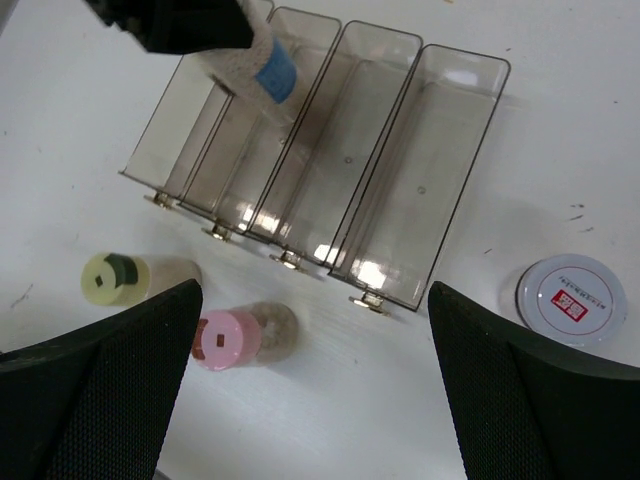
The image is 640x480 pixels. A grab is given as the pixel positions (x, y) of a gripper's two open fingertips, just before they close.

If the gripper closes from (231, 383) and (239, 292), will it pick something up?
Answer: Yes

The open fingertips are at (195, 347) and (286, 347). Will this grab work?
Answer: Yes

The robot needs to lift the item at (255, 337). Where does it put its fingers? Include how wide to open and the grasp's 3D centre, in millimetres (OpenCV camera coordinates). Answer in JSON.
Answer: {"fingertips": [[236, 295], [250, 379]], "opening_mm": 69, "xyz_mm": [-71, 82, 326]}

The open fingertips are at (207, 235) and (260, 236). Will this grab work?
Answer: No

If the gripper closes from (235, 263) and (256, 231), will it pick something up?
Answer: No

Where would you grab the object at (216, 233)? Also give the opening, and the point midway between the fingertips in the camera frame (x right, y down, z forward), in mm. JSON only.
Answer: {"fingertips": [[221, 250], [239, 217]], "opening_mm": 39, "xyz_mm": [-104, -3, 415]}

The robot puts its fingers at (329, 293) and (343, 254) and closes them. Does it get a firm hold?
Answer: No

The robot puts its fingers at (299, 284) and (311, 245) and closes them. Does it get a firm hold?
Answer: Yes

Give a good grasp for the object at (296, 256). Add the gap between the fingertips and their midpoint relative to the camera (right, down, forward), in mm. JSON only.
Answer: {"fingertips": [[291, 278], [307, 245]], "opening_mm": 36, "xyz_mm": [-29, 24, 392]}

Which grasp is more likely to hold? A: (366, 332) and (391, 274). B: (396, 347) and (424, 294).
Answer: A

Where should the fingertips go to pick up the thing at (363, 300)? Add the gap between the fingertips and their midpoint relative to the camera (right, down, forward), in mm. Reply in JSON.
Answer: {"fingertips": [[371, 320], [386, 285]], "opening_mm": 36, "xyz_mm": [46, 61, 364]}

